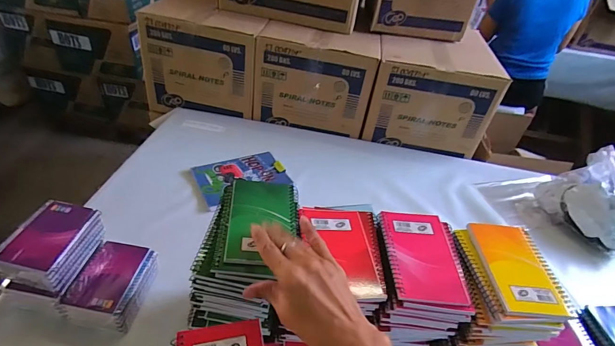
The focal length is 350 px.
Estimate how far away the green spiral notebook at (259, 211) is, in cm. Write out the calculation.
Edge pixels: (259, 182), (259, 265)
True span ~ 10.1 cm
Span in pixels = 265 - 182 = 83 px
Depth = focal length * true span / span in pixels = 350 * 10.1 / 83 = 42.6 cm
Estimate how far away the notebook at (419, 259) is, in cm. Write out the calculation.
Edge pixels: (380, 212), (469, 306)
True span ~ 15.5 cm
Span in pixels = sqrt((469 - 380)**2 + (306 - 212)**2) = 129 px
Depth = focal length * true span / span in pixels = 350 * 15.5 / 129 = 42.1 cm
